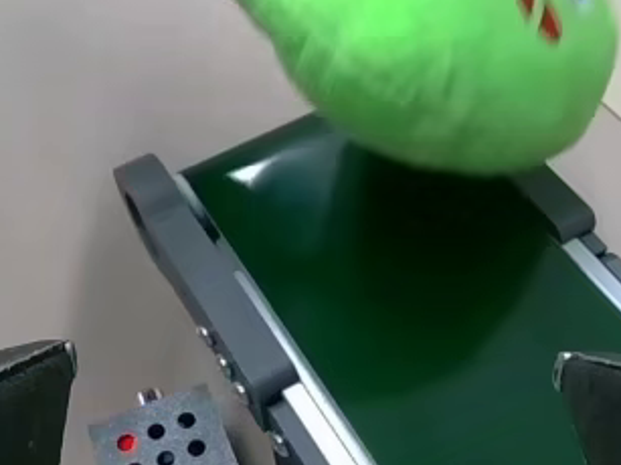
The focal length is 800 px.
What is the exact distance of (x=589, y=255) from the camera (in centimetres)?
23.1

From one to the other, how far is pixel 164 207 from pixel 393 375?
0.085 meters

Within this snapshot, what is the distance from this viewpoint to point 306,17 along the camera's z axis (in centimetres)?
18.1

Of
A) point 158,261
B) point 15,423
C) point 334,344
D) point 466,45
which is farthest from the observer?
point 158,261

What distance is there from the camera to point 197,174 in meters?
0.253

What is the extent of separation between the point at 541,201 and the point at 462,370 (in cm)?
6.3

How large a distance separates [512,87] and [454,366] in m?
0.071

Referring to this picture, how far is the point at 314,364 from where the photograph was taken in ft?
0.681

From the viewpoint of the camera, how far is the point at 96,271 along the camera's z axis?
300mm

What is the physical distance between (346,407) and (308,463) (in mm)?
18

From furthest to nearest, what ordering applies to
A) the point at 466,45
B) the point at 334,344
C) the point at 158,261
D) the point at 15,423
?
the point at 158,261 → the point at 334,344 → the point at 466,45 → the point at 15,423

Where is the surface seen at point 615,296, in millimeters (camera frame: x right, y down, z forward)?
(84, 18, 224)

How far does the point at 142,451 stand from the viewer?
22.6 centimetres

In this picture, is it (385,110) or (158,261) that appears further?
(158,261)

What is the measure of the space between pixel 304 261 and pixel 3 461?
16.1 cm

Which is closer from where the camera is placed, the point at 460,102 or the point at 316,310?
the point at 460,102

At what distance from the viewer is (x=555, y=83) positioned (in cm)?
19.7

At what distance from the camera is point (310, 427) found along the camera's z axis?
197 mm

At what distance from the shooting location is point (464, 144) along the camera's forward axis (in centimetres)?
19.3

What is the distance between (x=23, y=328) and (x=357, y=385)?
142mm

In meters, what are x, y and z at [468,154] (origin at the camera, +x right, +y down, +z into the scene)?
(0.037, -0.018, 0.196)

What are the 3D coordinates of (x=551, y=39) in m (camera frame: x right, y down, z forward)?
(0.056, -0.044, 0.195)
